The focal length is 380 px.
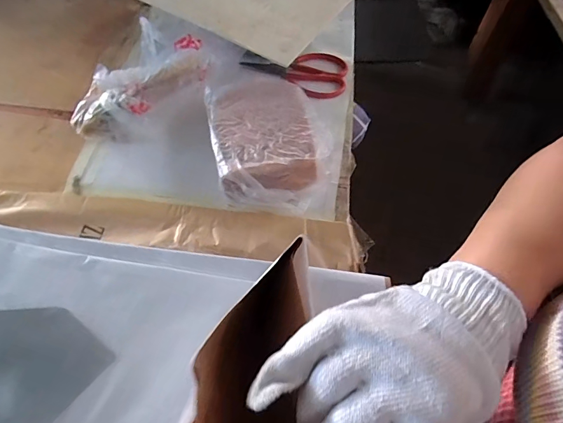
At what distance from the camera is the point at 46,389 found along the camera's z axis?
0.301 m

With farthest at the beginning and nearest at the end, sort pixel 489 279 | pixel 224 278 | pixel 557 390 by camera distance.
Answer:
pixel 224 278 > pixel 489 279 > pixel 557 390

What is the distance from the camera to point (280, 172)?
422mm

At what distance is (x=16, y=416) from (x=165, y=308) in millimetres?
134

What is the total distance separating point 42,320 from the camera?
0.326 metres

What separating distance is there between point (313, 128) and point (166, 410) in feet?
1.076

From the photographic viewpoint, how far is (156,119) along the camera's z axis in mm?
494

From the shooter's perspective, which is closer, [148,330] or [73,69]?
[148,330]

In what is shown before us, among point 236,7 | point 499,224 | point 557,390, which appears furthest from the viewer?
point 236,7

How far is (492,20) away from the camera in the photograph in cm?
140.4

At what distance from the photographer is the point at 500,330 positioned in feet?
0.734

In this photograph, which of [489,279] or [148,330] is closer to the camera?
[489,279]

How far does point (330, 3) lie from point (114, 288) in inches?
19.19

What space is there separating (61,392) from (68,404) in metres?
0.012

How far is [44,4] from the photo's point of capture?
67.7cm

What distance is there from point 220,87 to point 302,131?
5.60 inches

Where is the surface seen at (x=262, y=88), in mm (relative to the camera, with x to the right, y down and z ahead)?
(-26, -165, 505)

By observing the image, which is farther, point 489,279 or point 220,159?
point 220,159

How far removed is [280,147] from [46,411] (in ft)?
1.082

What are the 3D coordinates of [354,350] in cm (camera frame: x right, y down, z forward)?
(3.9, 7.4, 20.1)

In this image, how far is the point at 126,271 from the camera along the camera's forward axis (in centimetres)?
36.4

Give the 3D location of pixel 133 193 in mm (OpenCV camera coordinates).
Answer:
(-184, -22, 462)

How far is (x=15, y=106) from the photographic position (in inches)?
21.22
